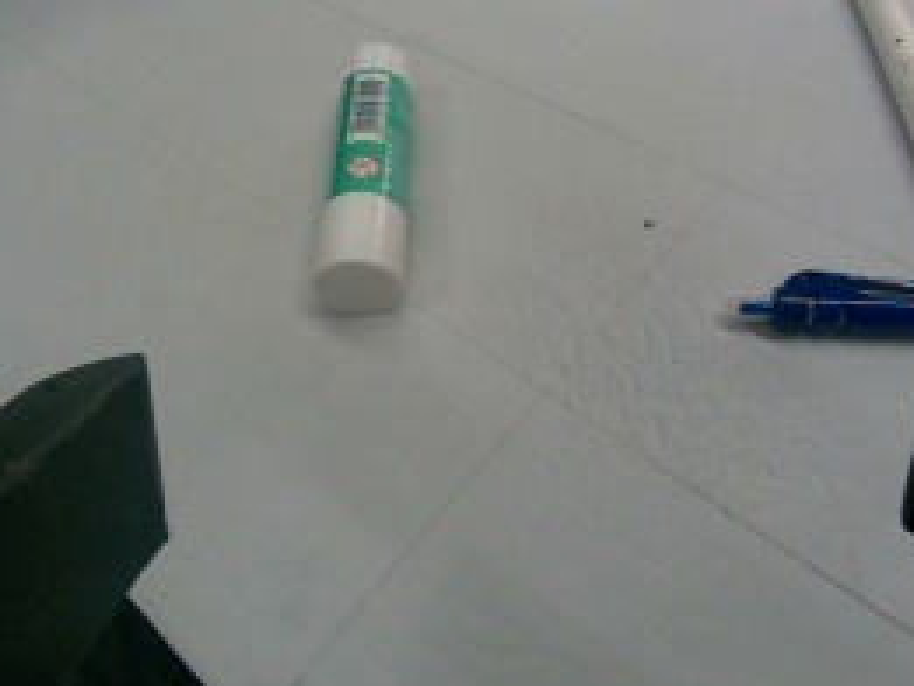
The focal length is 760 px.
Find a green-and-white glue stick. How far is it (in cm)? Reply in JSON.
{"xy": [365, 208], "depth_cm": 21.8}
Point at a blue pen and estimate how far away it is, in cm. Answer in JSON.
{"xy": [824, 302], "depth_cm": 19.8}
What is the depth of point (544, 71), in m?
0.276
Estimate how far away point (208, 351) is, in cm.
22.9
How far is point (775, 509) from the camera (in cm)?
18.0
